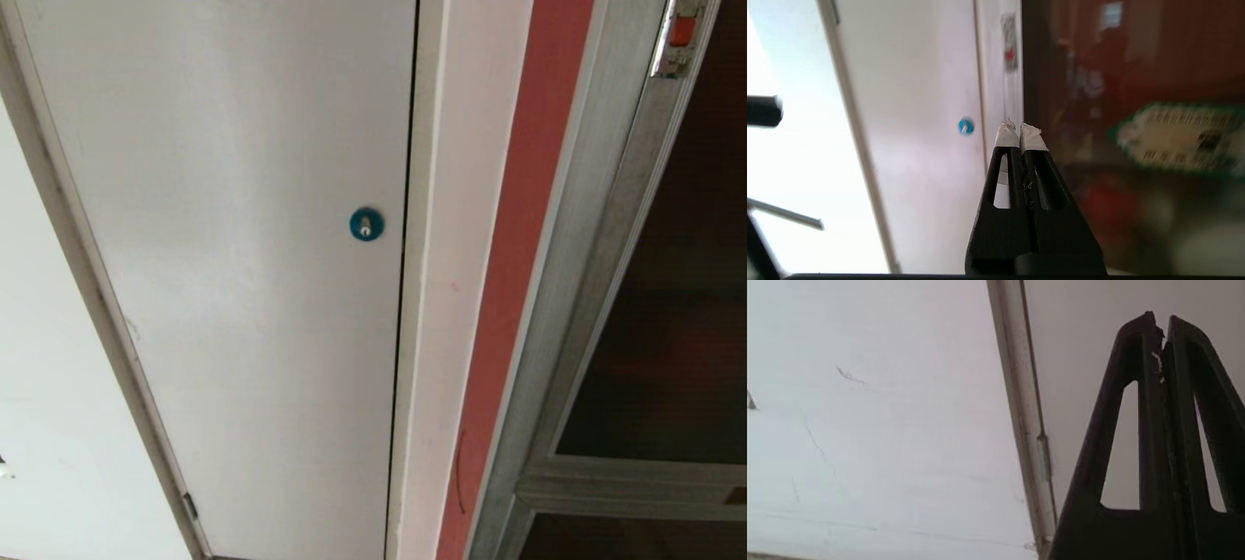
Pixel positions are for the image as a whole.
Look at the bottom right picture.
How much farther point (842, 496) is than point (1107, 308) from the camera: 40.5 cm.
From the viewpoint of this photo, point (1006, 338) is 75.2 cm away.
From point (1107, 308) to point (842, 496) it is 62.1 cm.
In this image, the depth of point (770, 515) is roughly 120.6 cm.
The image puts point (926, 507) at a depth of 105.1 cm.
